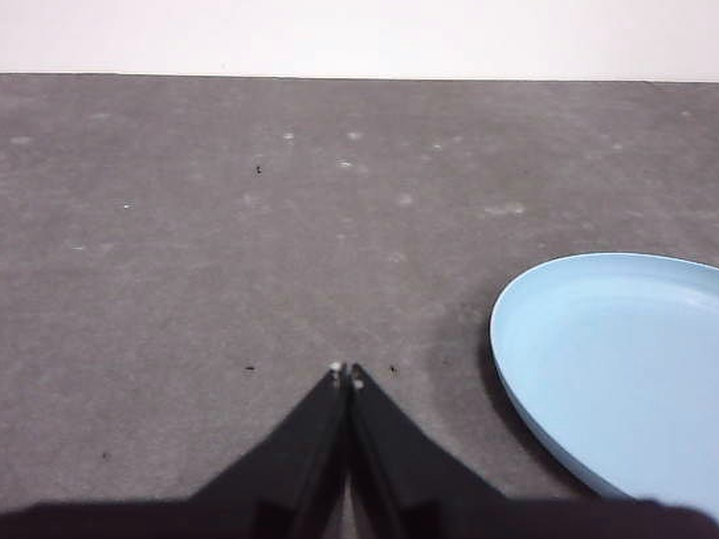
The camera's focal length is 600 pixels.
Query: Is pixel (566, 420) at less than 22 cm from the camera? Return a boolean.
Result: False
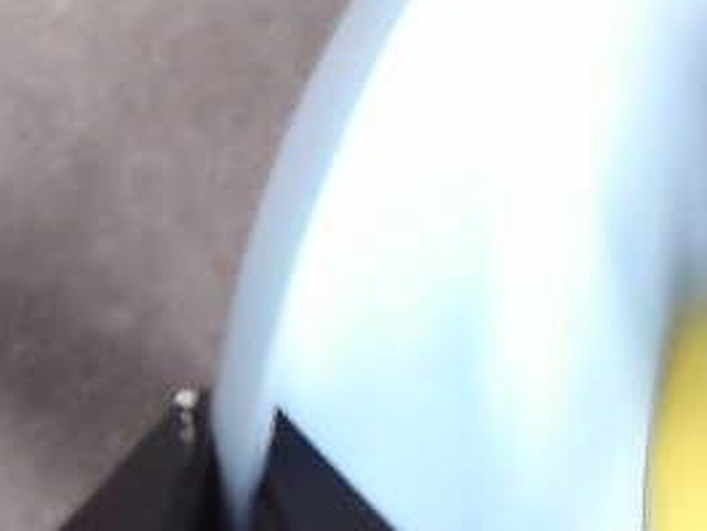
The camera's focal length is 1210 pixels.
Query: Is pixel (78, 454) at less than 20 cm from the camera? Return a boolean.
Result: False
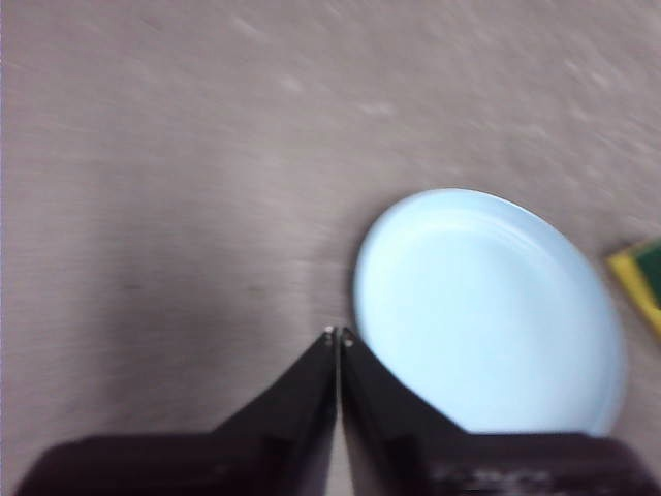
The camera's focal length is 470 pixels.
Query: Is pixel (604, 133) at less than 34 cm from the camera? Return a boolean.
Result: False
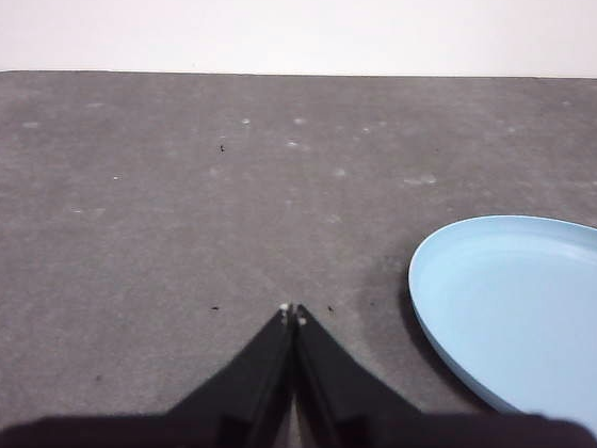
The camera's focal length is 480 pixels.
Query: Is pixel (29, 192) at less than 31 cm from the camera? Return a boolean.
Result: False
